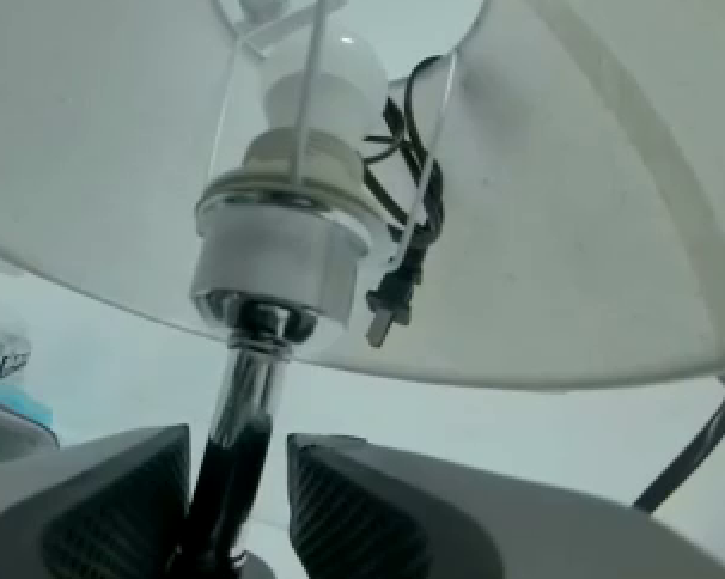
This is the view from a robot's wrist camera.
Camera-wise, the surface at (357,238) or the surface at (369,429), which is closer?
The surface at (357,238).
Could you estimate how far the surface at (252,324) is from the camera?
Approx. 3.6 in.
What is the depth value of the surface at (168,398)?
Approx. 20.1 in.
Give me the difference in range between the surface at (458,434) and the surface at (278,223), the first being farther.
Approx. 15.4 in.
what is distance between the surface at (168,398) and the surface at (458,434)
Approx. 16.9 in.
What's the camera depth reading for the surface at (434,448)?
Approx. 18.8 in.
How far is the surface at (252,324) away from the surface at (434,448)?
Approx. 17.8 in.
